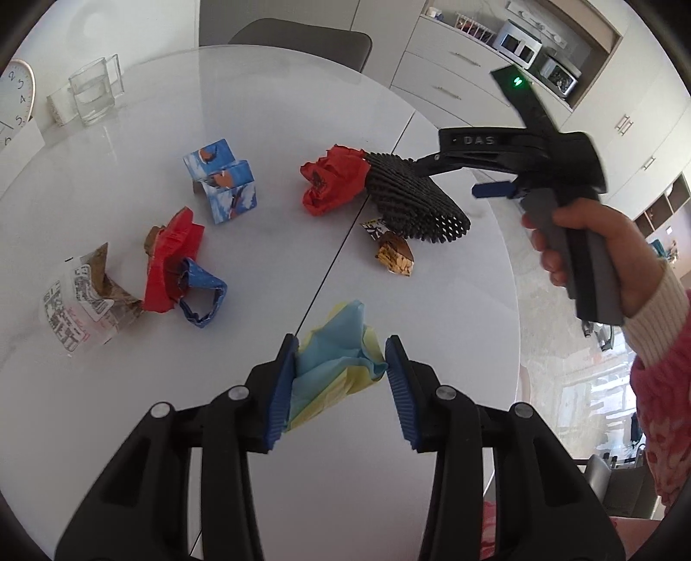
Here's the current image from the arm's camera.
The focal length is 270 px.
Q1. How far away from the viewer does the point at (353, 102) sit?
a: 16.6 centimeters b: 40.7 centimeters c: 26.0 centimeters d: 10.6 centimeters
A1. b

Q2. The point at (273, 464) and the point at (359, 131): which of them is farther from the lens?
a: the point at (359, 131) b: the point at (273, 464)
A2. a

Q3. Compared with the point at (461, 338), is the point at (268, 99) farther from the camera?
a: No b: Yes
A3. b

Q4. What's the camera depth reading for the point at (338, 487)?
a: 16.2 centimeters b: 33.7 centimeters c: 69.9 centimeters
A4. a

Q5. How far away from the viewer does the point at (404, 242) sit?
a: 49.6 centimeters b: 25.8 centimeters
A5. b

Q6. How far off is the point at (404, 242) from the point at (359, 131)?
a: 22.0 centimeters b: 10.8 centimeters
A6. a

